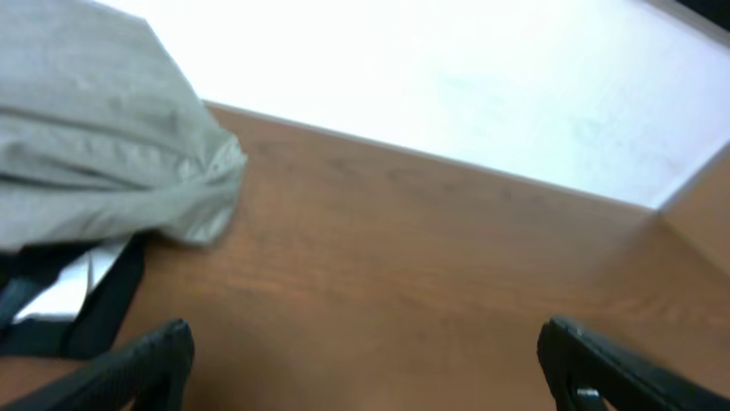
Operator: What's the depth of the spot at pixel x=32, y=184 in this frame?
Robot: That's 17.2 centimetres.
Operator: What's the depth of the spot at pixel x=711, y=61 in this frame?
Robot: That's 69.3 centimetres.
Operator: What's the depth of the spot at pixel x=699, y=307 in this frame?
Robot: That's 62.9 centimetres.
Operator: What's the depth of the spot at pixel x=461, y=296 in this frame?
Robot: That's 43.0 centimetres.
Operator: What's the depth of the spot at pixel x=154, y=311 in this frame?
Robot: That's 28.7 centimetres.
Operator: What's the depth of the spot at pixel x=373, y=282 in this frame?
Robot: That's 39.7 centimetres.
